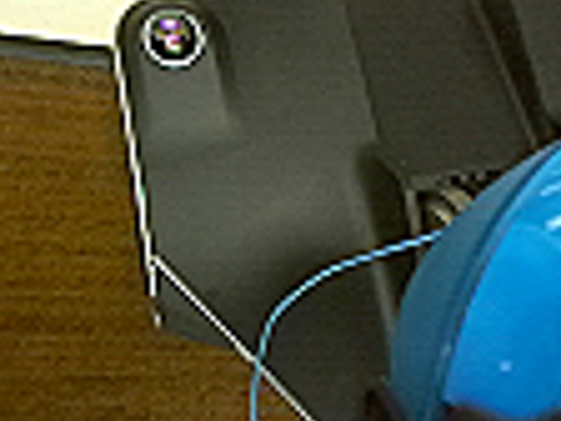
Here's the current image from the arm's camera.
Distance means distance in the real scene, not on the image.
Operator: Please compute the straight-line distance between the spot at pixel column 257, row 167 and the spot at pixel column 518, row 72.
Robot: About 31.1 cm.
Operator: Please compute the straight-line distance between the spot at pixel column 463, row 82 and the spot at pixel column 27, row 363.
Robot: About 66.3 cm.
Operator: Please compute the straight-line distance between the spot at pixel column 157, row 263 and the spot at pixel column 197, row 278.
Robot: About 3.6 cm.
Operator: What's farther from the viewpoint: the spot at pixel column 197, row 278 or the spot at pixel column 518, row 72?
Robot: The spot at pixel column 518, row 72 is further away.
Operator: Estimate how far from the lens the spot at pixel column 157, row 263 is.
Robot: The spot at pixel column 157, row 263 sits about 39.8 cm away.
